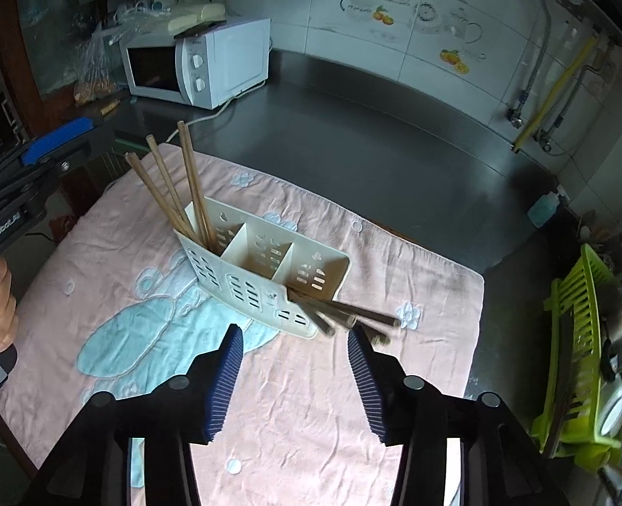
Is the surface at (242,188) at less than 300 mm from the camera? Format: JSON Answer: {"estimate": false}
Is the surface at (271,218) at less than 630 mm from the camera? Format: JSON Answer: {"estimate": true}
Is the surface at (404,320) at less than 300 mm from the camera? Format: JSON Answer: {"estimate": false}
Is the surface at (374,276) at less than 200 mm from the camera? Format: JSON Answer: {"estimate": false}
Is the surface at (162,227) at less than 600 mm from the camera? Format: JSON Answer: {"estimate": true}
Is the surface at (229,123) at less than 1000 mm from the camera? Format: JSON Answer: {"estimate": true}
